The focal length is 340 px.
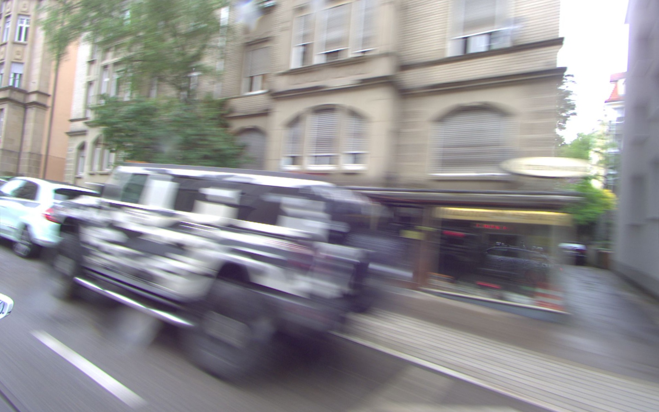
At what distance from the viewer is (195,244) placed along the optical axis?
3.53 m

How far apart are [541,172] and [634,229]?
33.2ft

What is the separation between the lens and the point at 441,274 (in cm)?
921

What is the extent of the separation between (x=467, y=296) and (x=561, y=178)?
313cm

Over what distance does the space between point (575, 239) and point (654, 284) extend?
15.1m

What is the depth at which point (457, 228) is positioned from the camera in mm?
8373

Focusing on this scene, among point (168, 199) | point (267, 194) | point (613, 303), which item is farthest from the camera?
point (613, 303)

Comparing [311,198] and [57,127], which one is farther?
[57,127]

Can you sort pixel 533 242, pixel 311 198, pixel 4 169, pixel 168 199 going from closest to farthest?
pixel 311 198
pixel 168 199
pixel 533 242
pixel 4 169

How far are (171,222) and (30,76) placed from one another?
29512 mm

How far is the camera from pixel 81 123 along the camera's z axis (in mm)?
20317

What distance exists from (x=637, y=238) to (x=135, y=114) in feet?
58.2

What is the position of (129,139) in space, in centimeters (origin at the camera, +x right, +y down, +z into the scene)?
(-532, -192, 896)

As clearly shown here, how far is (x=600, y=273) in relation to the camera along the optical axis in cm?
1678

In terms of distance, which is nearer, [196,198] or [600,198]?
[196,198]

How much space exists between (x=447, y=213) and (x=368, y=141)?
3066mm

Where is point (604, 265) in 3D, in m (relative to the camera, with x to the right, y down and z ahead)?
(14.28, 2.52, 17.64)

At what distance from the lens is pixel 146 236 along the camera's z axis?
385cm

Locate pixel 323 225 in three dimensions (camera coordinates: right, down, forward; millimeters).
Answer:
(-73, 93, 3174)

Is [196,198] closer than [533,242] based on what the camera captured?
Yes

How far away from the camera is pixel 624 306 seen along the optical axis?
31.3 ft

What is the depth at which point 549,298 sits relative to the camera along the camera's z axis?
7.15 m

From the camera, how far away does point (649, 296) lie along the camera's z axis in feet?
36.5
